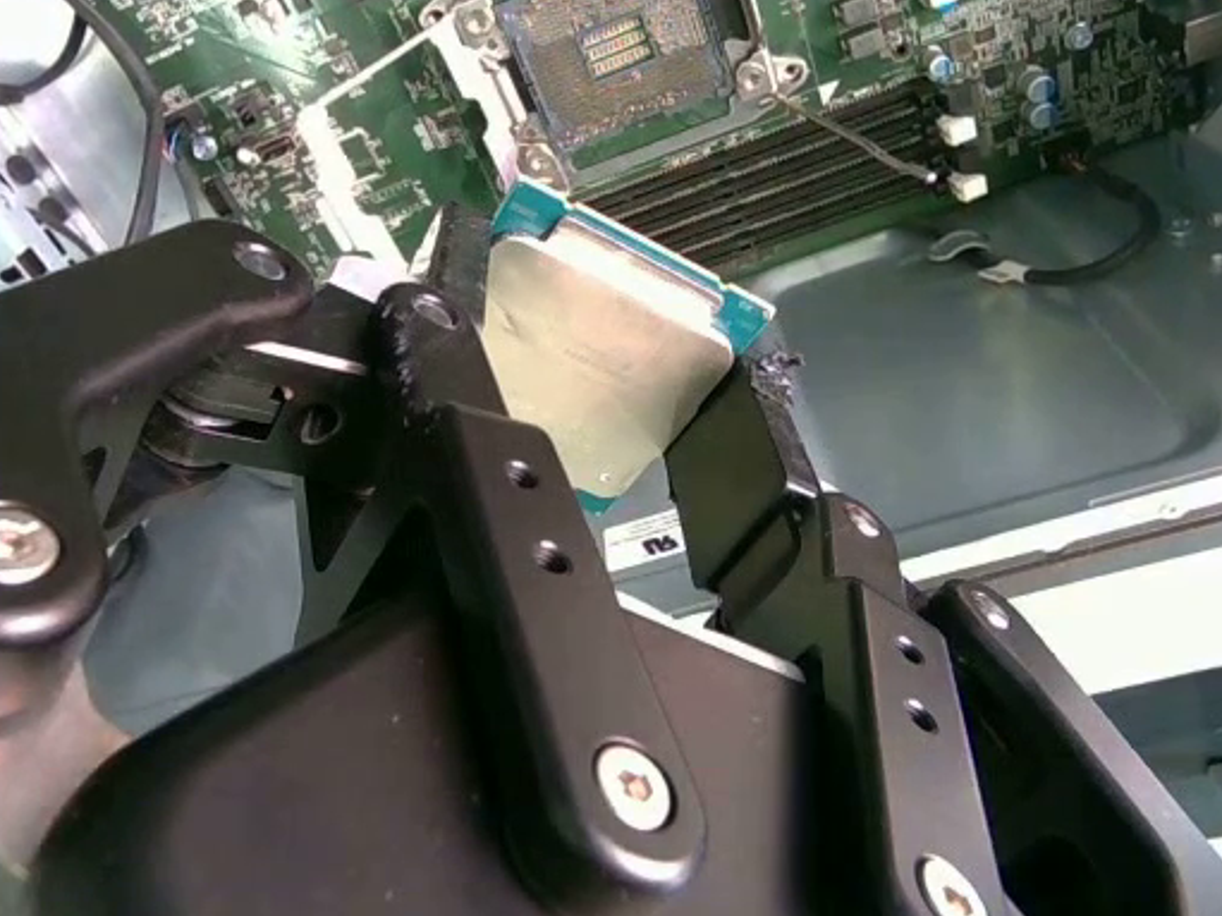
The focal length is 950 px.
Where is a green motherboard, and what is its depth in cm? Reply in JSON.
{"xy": [398, 13], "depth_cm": 28.1}
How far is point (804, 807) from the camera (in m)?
0.08
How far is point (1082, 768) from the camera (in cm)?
9.0
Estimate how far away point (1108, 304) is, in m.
0.25
